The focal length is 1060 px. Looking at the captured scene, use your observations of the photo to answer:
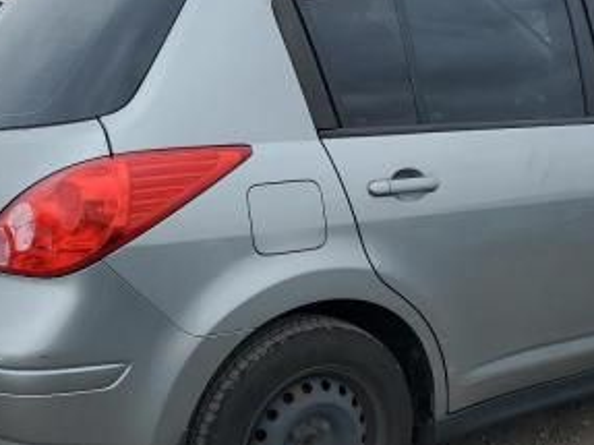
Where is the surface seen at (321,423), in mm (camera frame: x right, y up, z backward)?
(67, -533, -2796)

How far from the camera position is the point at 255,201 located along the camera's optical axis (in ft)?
8.40

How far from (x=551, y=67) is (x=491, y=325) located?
0.84m

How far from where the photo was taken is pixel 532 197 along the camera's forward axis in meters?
3.01

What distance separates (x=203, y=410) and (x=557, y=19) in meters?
1.67

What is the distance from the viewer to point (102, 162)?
2.46 m

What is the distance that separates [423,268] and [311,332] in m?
0.37

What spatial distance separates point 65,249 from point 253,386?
0.56m

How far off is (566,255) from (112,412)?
142 cm

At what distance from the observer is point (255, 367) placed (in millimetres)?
2588

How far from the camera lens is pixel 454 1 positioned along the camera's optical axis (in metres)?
3.09

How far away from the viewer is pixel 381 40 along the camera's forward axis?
115 inches

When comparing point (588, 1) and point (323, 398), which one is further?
point (588, 1)

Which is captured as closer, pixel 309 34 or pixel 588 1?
pixel 309 34

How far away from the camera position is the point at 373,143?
110 inches

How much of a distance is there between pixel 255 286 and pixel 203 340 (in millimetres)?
176

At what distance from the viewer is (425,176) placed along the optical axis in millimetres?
2828

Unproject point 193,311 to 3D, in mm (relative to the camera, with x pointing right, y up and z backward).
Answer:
(-239, -208, -2485)

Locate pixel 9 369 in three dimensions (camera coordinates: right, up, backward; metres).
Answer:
(-0.64, -0.33, -2.41)

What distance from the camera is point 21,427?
2442 millimetres
